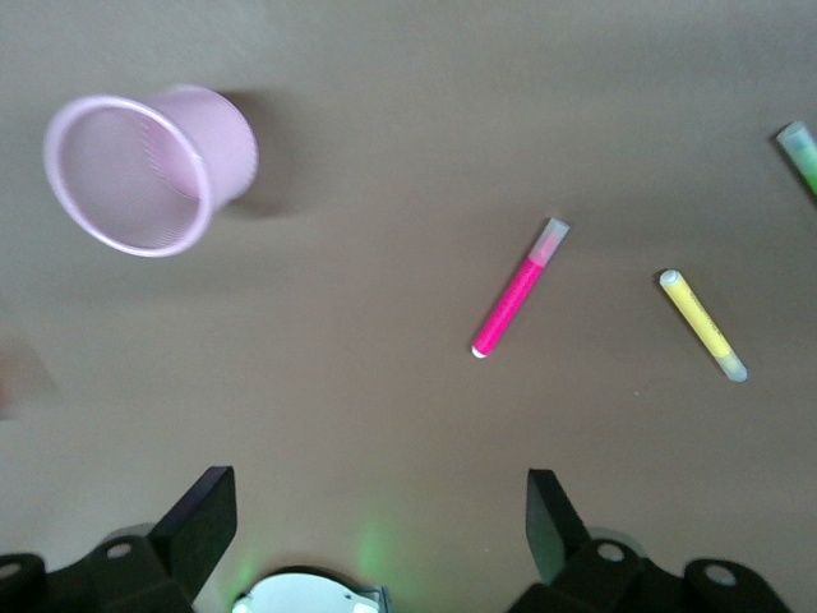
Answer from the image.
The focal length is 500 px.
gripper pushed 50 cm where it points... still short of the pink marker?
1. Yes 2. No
2

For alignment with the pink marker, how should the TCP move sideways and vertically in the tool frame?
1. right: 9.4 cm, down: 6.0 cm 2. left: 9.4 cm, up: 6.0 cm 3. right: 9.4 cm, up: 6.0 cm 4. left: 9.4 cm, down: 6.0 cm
3

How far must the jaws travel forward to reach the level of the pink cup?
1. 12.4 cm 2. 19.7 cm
2

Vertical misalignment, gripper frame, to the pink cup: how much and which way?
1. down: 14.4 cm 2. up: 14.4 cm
2

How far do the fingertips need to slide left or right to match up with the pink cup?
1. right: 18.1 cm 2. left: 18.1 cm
2

